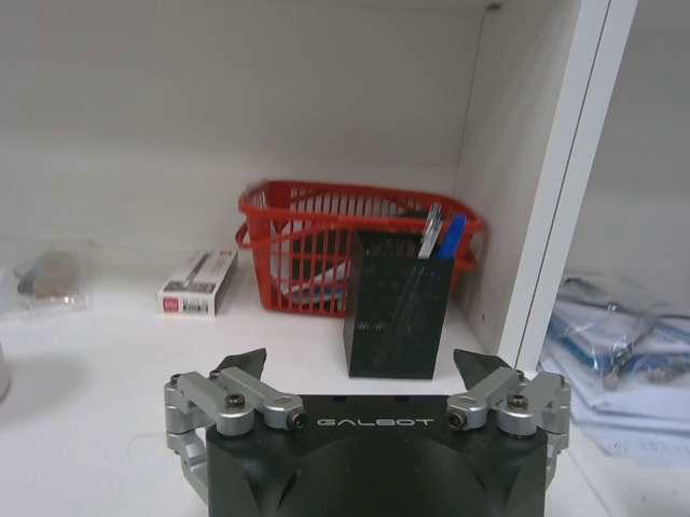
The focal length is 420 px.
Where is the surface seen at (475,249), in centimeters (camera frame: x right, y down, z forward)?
(14.9, -1.4, 45.9)

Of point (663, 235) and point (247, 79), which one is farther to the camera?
point (663, 235)

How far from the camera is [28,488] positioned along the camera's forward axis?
0.757ft

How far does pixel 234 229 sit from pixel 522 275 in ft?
1.26

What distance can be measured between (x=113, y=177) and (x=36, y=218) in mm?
133

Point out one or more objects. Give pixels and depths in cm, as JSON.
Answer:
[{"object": "pen holder", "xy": [398, 315], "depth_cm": 33.4}]

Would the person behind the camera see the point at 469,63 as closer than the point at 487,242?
No

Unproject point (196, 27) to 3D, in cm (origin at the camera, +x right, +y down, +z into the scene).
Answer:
(-17.0, -28.1, 50.2)

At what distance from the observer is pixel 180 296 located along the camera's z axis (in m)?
0.42

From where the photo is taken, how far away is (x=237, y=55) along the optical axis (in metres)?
0.51

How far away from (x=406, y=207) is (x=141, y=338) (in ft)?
1.16

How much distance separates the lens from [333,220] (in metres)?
0.39

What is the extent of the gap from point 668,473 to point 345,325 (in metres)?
0.26

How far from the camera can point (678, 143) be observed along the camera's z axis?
0.54 metres

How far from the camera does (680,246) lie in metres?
0.59

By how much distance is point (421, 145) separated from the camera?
1.794 ft

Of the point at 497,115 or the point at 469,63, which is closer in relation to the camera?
the point at 497,115

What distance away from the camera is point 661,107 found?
525mm
